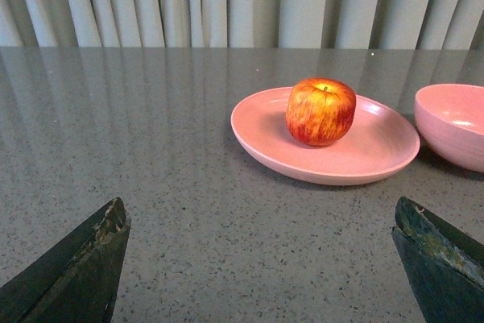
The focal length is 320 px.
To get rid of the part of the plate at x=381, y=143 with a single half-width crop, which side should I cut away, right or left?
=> Right.
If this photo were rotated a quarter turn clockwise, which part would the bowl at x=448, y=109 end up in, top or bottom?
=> Bottom.
